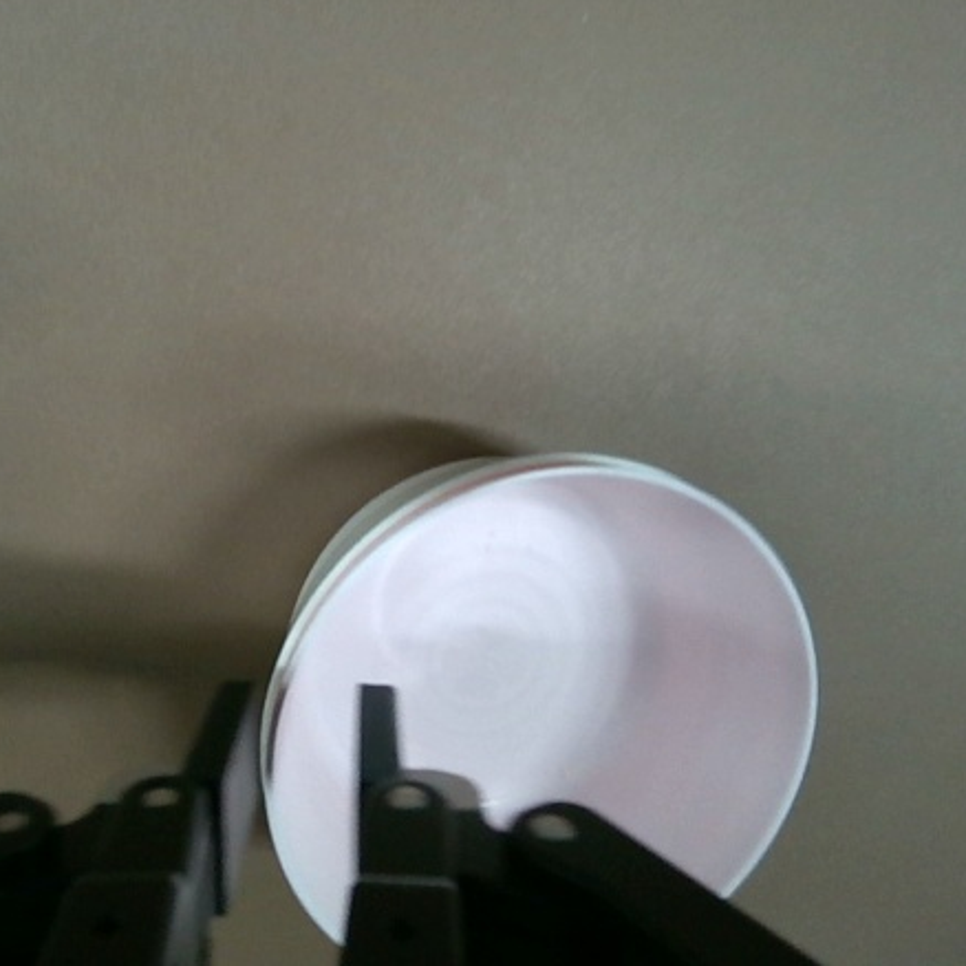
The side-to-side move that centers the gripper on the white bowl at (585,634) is 0.063m to the right.
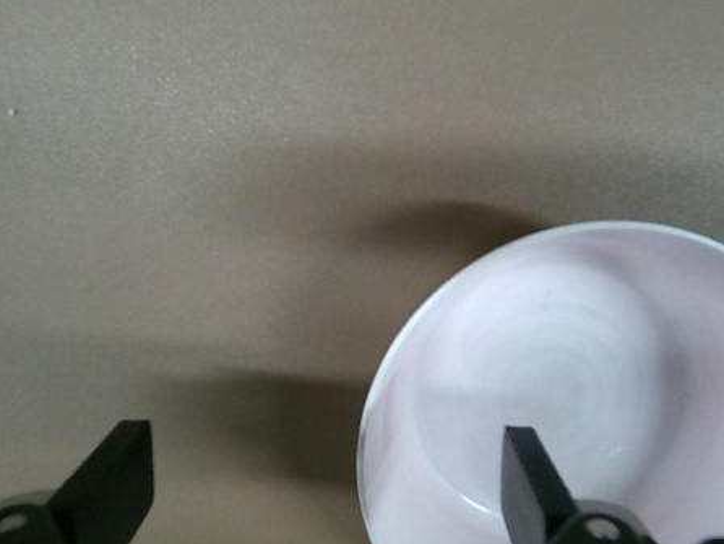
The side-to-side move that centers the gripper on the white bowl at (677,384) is 0.105m to the right.
